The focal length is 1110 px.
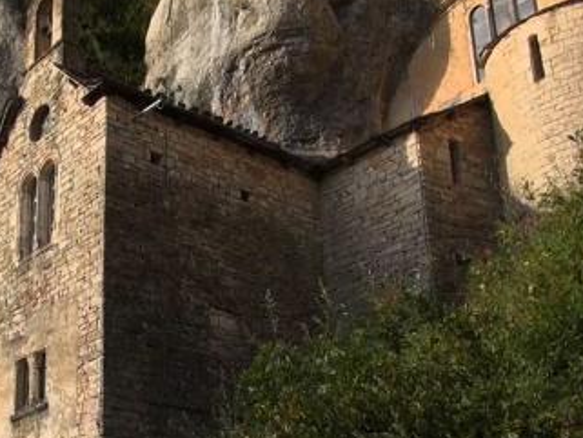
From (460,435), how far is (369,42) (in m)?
12.5

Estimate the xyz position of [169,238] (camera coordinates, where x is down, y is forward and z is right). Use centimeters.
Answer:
(28, 1530, -169)

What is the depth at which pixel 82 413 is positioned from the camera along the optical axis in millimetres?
13728

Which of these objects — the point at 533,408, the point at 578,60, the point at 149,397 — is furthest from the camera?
the point at 578,60

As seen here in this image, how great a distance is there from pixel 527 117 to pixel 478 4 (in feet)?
12.5

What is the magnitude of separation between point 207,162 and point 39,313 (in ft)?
10.9

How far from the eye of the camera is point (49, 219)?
1635 centimetres

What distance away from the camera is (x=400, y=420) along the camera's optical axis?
931cm

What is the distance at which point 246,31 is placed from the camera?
2048 centimetres

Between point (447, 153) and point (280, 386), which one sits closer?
point (280, 386)

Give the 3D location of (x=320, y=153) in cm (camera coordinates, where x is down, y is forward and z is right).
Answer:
(-114, 1932, 50)

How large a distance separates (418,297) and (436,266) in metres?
3.07

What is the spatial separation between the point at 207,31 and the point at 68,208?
7.40 metres

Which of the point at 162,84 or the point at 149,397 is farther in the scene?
the point at 162,84

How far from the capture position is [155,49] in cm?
2357

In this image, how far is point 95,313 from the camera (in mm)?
14137

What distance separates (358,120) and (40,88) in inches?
230

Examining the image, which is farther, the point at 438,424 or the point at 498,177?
the point at 498,177

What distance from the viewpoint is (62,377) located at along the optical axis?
14337 mm

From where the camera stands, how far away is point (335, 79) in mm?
20131

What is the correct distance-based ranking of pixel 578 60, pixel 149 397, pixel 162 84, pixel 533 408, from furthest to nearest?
pixel 162 84 → pixel 578 60 → pixel 149 397 → pixel 533 408

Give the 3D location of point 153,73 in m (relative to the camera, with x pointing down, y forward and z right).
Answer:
(-3.06, 23.17, -2.91)

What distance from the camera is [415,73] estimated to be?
20.5 metres
